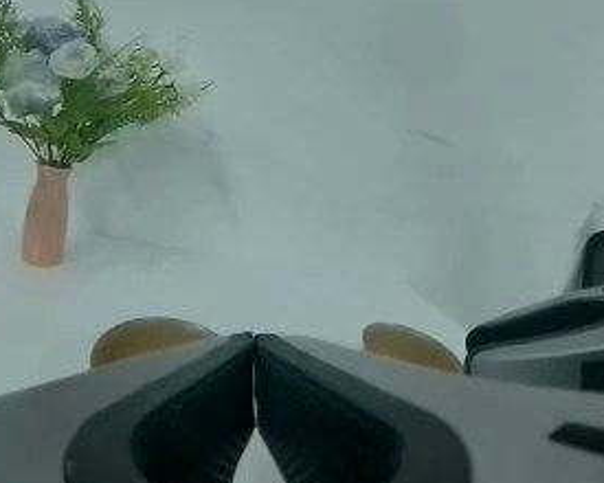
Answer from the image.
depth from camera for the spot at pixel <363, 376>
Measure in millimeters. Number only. 88
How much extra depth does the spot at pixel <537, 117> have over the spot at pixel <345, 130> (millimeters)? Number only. 145
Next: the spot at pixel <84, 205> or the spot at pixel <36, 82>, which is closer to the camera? spot at pixel <36, 82>
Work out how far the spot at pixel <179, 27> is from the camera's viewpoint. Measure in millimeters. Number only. 416
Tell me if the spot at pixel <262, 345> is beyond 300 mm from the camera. no
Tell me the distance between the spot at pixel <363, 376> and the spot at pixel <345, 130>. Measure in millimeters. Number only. 530
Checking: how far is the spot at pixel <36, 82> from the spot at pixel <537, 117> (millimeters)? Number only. 972
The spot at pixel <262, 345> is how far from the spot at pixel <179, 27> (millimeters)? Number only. 507
